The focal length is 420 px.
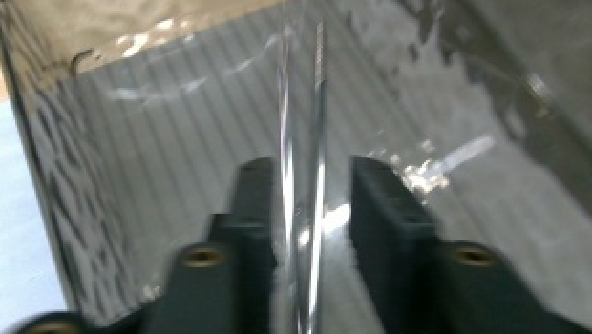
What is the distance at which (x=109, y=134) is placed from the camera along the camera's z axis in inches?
7.92

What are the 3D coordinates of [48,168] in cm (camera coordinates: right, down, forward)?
(-7.6, 0.1, 12.3)

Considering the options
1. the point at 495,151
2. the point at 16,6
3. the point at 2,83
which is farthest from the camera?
the point at 2,83

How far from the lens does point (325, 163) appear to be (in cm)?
20.1

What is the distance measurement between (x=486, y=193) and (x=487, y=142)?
28 mm

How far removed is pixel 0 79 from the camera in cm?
23.1

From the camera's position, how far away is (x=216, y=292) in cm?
6.3

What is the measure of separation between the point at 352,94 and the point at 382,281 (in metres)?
0.147

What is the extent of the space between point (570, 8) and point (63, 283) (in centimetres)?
19.2

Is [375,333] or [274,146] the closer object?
[375,333]

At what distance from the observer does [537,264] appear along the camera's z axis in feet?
0.604

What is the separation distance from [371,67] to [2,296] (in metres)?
0.203

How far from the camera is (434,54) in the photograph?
222 mm

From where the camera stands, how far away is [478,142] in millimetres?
207

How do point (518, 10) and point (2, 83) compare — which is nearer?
point (518, 10)

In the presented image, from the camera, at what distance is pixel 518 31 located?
18.5cm

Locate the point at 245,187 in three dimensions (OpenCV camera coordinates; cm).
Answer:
(-1.2, 0.5, 9.5)

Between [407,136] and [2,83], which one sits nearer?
[407,136]

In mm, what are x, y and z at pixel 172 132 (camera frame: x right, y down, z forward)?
(-61, -17, 203)

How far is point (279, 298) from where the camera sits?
6.93 inches

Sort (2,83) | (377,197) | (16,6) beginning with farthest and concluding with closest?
(2,83), (16,6), (377,197)

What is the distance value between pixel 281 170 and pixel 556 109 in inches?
4.90

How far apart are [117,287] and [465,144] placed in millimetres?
167
